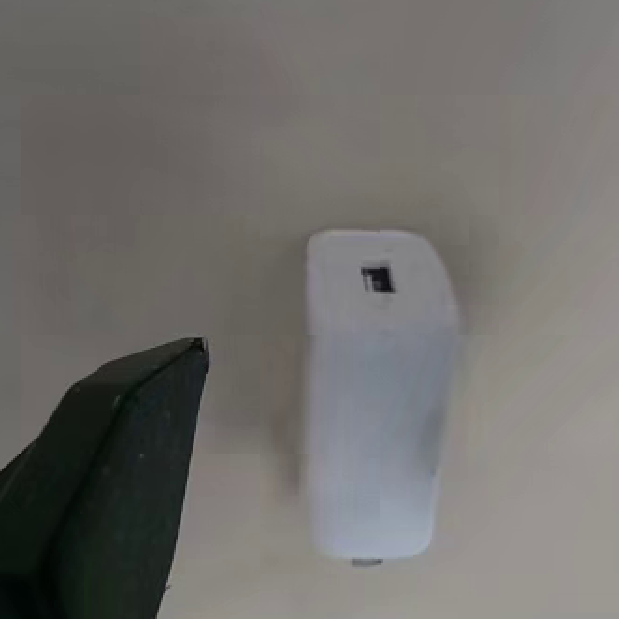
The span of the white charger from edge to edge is 2.1 cm.
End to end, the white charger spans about 5.6 cm.
